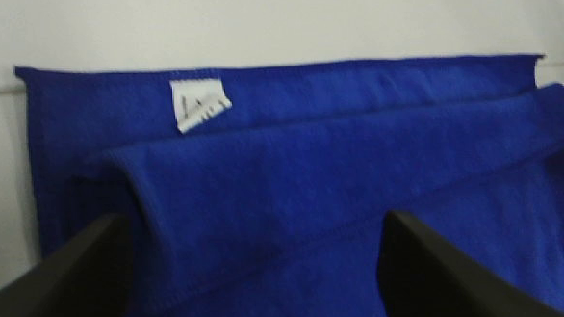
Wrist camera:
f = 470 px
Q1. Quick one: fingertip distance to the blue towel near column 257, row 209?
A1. About 82 mm from the blue towel near column 257, row 209.

